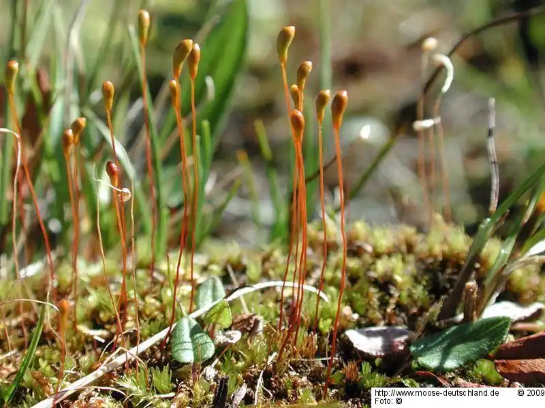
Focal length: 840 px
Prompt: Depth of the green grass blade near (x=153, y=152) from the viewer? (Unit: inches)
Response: 2.6 in

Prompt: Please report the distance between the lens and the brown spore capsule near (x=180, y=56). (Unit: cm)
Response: 5.0 cm

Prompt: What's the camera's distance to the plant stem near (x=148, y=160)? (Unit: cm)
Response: 6.1 cm

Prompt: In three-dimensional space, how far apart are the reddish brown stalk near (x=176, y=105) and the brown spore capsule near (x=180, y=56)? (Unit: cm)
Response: 0.3 cm

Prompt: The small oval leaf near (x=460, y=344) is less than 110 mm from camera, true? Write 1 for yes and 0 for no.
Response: 1

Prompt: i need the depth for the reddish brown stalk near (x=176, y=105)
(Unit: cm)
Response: 5.1 cm

